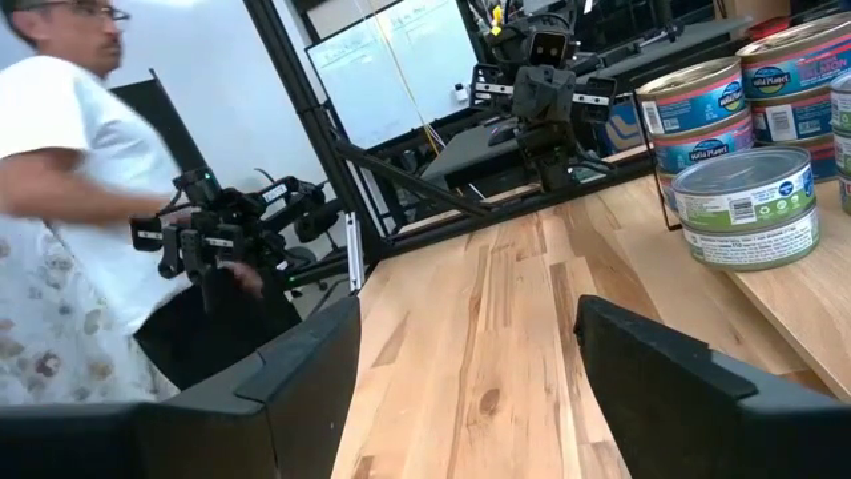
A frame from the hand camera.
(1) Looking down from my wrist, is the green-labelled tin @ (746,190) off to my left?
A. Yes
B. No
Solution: B.
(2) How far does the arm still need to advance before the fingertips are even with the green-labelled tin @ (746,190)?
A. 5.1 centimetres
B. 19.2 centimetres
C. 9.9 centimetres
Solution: B.
